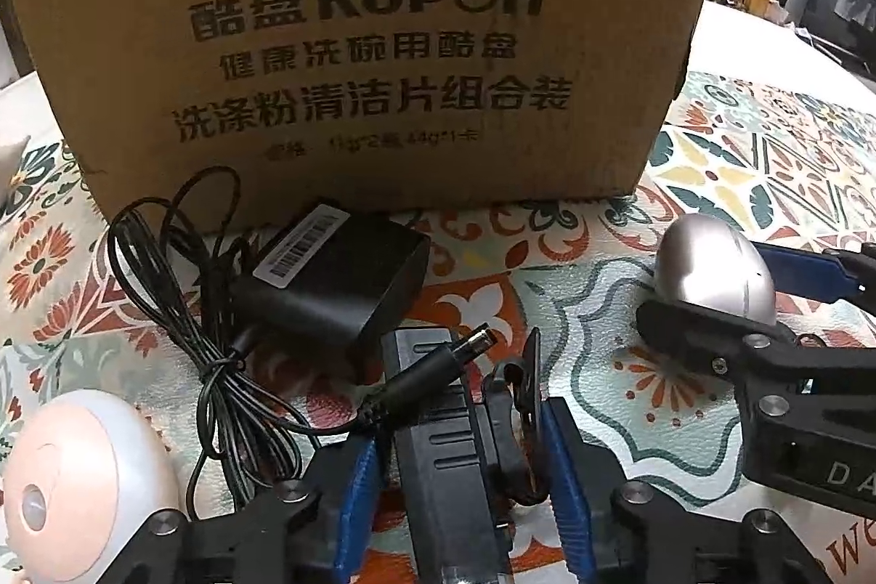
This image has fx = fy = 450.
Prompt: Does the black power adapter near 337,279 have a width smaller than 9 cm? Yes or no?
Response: yes

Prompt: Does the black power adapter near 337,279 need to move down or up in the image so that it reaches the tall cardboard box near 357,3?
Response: up

